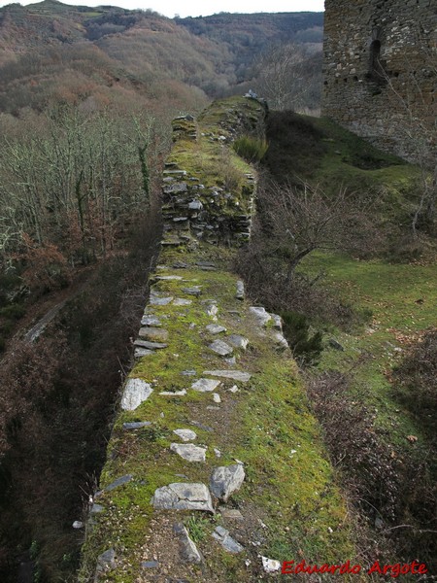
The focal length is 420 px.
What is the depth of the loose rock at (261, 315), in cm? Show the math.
Edge pixels: (250, 306), (265, 326)
Physical size: about 31.3 cm
Size in the image = sqrt((265 - 250)^2 + (326 - 306)^2) = 25 px
Depth = focal length * physical size / size in the image = 420 * 31.3 / 25 = 525.8 cm
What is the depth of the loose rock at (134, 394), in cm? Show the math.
Edge pixels: (133, 378), (133, 410)
Physical size: about 27.7 cm
Size in the image = 410 - 378 = 32 px
Depth = focal length * physical size / size in the image = 420 * 27.7 / 32 = 363.6 cm
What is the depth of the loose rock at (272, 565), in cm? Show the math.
Edge pixels: (262, 565), (281, 565)
Physical size: about 10.6 cm
Size in the image = 281 - 262 = 19 px
Depth = focal length * physical size / size in the image = 420 * 10.6 / 19 = 234.3 cm
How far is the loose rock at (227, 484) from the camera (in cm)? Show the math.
Edge pixels: (225, 466), (225, 501)
Physical size: about 23.7 cm
Size in the image = 501 - 466 = 35 px
Depth = focal length * physical size / size in the image = 420 * 23.7 / 35 = 284.4 cm
